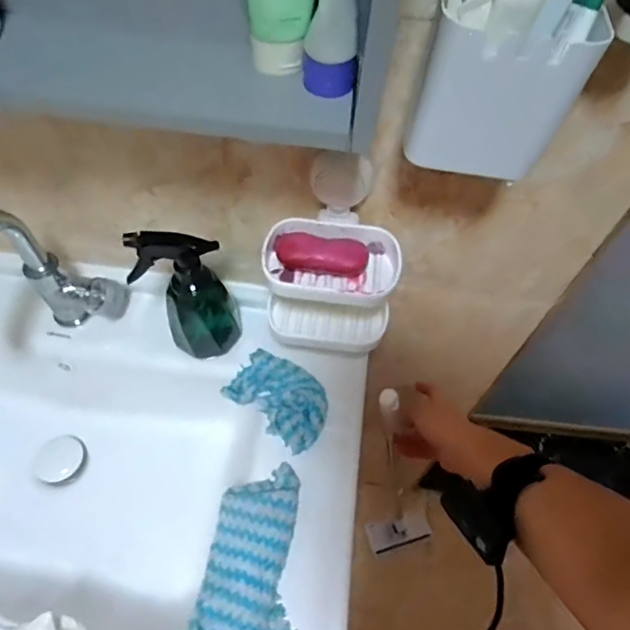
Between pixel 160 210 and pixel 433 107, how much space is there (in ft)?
1.123

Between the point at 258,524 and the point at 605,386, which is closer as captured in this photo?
the point at 258,524

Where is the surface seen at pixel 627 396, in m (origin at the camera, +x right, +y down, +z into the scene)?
(0.728, 0.189, 1.156)

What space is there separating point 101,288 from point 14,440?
274 mm

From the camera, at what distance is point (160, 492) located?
0.692m

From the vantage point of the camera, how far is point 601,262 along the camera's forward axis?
97.4 cm

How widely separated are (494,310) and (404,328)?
4.67 inches

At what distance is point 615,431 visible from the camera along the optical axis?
4.006 feet

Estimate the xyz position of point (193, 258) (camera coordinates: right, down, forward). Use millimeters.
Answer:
(-125, -58, 514)

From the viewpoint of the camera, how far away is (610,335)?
42.76 inches

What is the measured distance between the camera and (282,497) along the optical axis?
51.0 centimetres

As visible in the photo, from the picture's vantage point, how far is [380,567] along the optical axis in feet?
3.671

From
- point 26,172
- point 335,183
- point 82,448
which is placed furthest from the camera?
point 82,448

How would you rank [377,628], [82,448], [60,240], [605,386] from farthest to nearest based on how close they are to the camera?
[605,386]
[377,628]
[82,448]
[60,240]

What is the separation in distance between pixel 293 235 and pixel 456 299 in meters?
0.260

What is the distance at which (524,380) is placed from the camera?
128.1cm

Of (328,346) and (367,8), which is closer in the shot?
(367,8)

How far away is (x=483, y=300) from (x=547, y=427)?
0.831 m

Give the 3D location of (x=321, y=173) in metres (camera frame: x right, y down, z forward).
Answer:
(0.006, -0.135, 0.475)

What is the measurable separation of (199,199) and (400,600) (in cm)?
98.2

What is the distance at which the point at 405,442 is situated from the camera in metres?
0.645

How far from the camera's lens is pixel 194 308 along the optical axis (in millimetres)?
555

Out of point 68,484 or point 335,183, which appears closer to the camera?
point 335,183
